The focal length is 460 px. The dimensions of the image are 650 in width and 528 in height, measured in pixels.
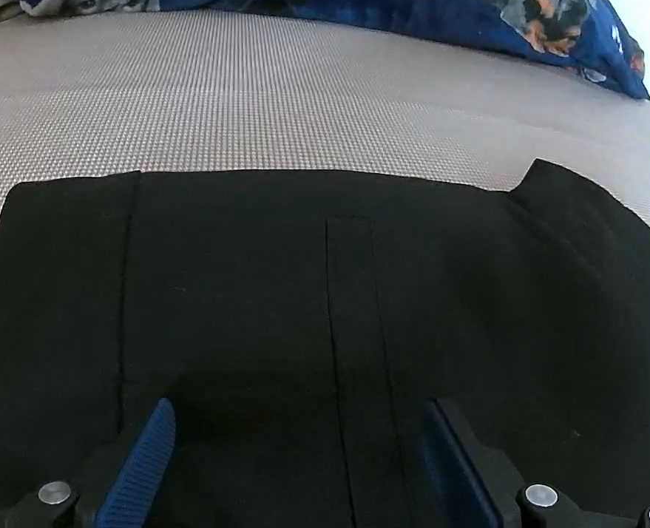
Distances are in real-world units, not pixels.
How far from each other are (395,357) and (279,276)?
43mm

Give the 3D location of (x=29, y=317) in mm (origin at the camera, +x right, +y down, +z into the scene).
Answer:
(-81, 14, 106)

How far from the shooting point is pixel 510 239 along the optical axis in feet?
0.591

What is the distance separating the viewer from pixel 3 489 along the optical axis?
82 millimetres

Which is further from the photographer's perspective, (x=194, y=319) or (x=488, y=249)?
(x=488, y=249)

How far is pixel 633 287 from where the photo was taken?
0.627 feet

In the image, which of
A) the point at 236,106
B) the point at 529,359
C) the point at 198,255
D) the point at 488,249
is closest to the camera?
the point at 198,255

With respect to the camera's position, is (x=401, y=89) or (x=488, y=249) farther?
(x=401, y=89)

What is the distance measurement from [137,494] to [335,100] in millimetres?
268

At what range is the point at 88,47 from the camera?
29.9 cm

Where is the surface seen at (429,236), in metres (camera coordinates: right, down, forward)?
(0.038, -0.010, 0.163)

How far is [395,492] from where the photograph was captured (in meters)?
0.114

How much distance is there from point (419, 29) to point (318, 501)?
45.0 cm

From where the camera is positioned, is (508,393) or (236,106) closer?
(508,393)

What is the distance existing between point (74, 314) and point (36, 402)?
0.087 feet

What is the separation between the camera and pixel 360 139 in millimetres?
264

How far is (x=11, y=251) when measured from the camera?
0.112m

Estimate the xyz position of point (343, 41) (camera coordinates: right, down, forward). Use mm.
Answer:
(19, -204, 382)

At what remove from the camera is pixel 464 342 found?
146 millimetres

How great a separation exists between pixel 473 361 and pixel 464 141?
193mm

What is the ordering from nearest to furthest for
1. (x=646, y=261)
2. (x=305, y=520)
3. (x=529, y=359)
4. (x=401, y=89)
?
(x=305, y=520)
(x=529, y=359)
(x=646, y=261)
(x=401, y=89)

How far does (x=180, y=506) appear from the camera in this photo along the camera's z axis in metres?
0.098

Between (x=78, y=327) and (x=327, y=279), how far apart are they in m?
0.075
